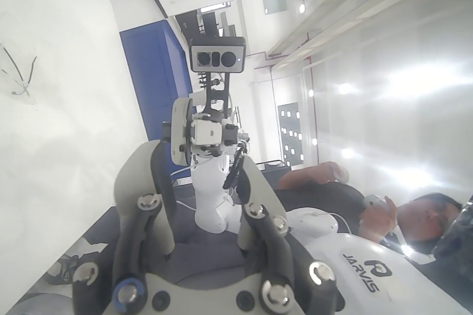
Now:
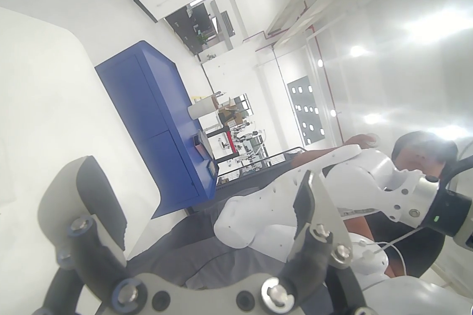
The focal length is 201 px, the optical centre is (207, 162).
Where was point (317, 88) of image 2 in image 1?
[305, 116]
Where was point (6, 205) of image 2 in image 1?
[42, 104]
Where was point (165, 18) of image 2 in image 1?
[175, 16]
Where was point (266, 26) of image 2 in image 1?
[269, 48]
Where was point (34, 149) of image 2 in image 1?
[68, 73]
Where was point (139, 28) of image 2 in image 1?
[150, 19]
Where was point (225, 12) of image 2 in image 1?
[232, 26]
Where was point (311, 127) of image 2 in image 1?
[292, 151]
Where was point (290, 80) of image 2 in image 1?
[281, 103]
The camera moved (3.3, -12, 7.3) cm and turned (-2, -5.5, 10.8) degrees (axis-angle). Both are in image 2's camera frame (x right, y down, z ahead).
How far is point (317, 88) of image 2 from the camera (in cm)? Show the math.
Same point in image 1: (305, 116)
Lens distortion: small
Without the rotation = (305, 116) rotated by (2, 5.5, -10.8) degrees = (319, 85)
Shift in y = 85 - 88 = -3 px, too small to triangulate
Depth: about 621.2 cm
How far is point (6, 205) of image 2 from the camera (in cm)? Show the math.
Same point in image 1: (42, 104)
Lens distortion: too large to triangulate
Depth: about 27.3 cm
